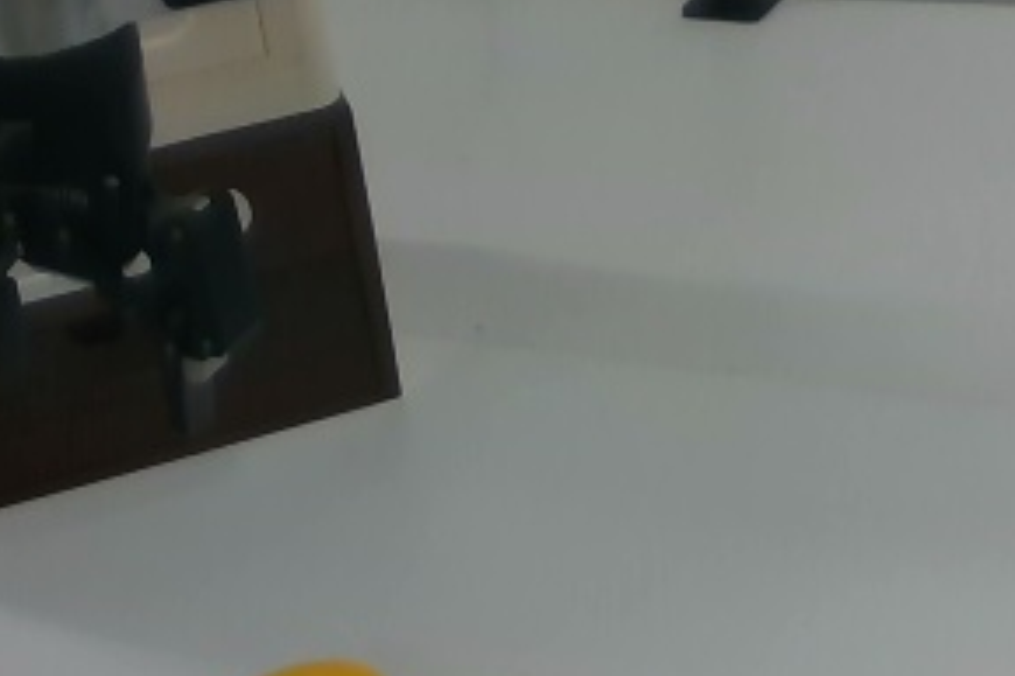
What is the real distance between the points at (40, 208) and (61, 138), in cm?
5.4
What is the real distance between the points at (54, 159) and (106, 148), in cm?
1.9
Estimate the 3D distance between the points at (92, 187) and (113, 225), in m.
0.016
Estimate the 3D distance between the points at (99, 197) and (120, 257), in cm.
2.6
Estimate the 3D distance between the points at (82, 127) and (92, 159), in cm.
1.3
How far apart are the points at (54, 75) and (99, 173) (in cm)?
4.3
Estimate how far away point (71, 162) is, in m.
0.754
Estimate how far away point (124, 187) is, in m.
0.773
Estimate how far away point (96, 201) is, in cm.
77.9
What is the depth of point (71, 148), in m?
0.751
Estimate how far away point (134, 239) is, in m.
0.784
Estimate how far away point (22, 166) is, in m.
0.752
